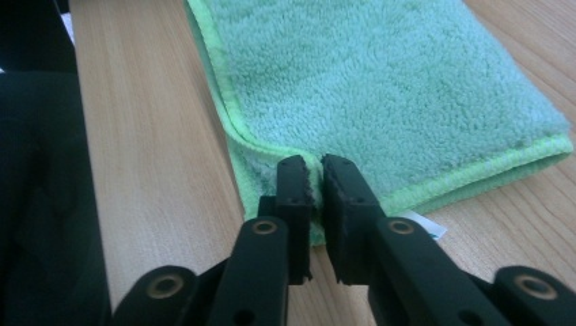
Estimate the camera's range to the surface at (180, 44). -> Roughly 7.6 inches.
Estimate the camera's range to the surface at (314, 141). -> Roughly 4.8 inches.
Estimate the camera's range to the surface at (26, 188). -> Roughly 6.0 inches.
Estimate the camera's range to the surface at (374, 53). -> Roughly 5.4 inches.
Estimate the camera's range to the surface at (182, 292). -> Roughly 2.1 inches.
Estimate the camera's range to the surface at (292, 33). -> Roughly 5.5 inches.
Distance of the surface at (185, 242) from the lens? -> Roughly 5.1 inches.
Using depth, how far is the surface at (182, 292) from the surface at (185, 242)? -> Roughly 3.3 inches.
